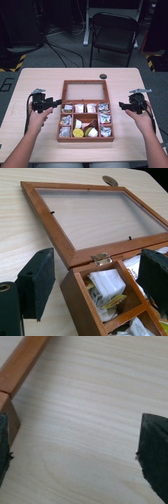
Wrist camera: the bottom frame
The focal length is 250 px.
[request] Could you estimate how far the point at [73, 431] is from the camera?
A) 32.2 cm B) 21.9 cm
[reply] B
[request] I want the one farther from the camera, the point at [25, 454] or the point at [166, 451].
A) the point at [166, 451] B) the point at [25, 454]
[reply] B
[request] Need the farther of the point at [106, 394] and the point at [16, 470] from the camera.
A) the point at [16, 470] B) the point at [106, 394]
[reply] B
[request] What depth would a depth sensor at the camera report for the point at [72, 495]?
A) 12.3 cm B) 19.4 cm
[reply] B
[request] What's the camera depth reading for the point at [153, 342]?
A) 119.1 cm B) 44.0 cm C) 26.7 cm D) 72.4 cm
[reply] C
